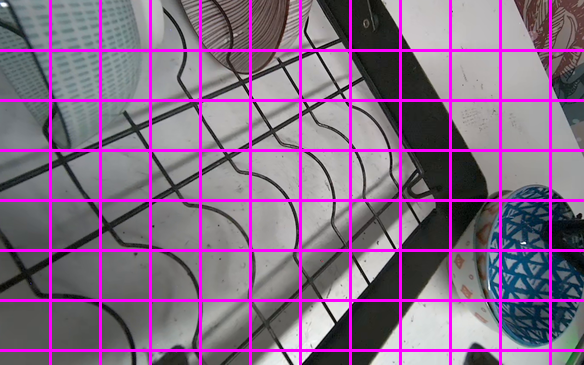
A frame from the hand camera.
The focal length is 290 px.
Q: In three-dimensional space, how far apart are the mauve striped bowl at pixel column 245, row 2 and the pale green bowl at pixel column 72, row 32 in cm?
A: 13.3
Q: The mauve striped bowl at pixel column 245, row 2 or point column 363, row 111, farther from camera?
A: point column 363, row 111
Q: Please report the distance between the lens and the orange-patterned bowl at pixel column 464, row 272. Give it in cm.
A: 20.8
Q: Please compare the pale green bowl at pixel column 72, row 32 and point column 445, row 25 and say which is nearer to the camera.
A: pale green bowl at pixel column 72, row 32
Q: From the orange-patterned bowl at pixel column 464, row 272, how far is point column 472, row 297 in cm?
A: 1.9
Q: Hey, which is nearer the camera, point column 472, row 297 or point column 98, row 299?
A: point column 98, row 299
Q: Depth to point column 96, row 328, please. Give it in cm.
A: 15.9
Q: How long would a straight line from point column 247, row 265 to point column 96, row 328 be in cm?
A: 8.1
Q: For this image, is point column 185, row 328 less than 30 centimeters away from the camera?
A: Yes
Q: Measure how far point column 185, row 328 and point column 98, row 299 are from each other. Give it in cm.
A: 4.6
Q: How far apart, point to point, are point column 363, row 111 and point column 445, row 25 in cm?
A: 21.2
